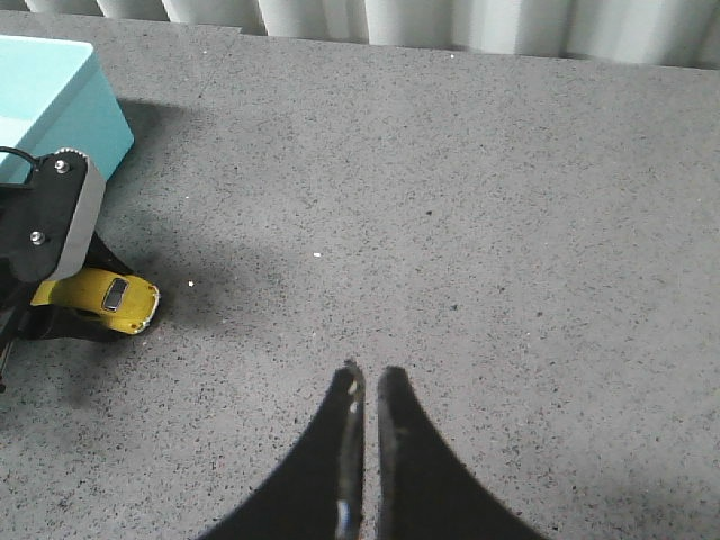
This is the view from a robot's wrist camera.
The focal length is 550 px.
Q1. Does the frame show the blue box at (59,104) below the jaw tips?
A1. No

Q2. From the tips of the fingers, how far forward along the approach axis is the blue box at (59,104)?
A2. Approx. 35.6 centimeters

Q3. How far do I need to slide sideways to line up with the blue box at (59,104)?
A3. 23.5 centimeters left

